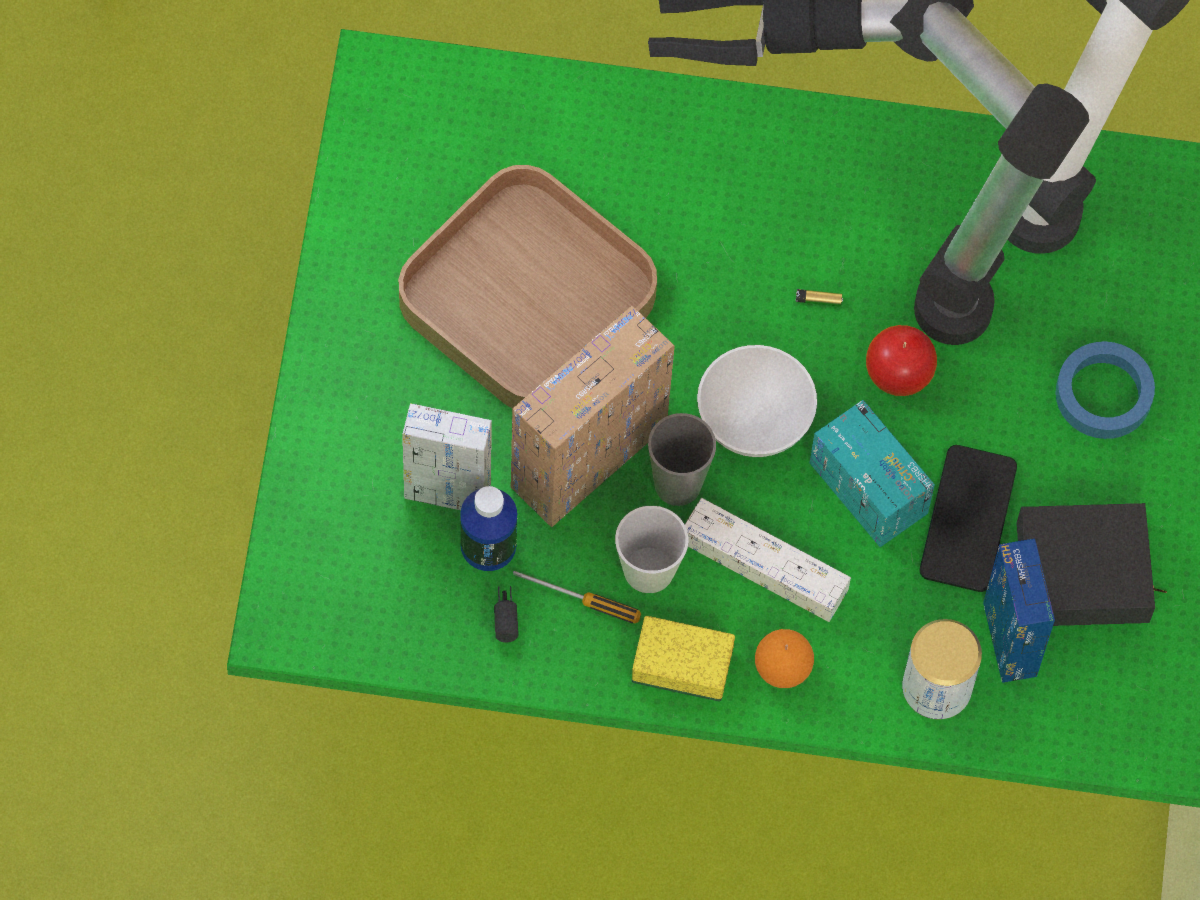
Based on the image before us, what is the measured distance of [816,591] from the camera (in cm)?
500.0

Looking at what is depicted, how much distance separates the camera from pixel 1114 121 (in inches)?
246.04

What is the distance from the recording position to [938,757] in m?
4.968

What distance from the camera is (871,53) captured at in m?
6.280

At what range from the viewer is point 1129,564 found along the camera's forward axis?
5011mm

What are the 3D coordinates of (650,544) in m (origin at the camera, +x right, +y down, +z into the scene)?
(0.054, 0.101, 5.044)

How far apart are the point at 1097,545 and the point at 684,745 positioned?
3.282 feet

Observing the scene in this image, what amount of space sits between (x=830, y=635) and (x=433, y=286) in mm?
589

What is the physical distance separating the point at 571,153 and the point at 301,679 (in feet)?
2.246

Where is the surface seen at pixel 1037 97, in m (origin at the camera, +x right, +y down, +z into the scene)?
(0.437, -0.352, 4.707)

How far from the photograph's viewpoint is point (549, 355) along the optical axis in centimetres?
513.8

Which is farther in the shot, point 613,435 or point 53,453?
point 53,453

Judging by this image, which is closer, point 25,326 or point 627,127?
point 627,127

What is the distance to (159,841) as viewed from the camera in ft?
19.082

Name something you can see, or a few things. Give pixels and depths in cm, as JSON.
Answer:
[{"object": "sponge", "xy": [683, 658], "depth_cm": 496.2}]

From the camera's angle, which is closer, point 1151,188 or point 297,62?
point 1151,188

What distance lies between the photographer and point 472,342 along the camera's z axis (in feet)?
16.870

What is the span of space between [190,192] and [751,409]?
1.299m
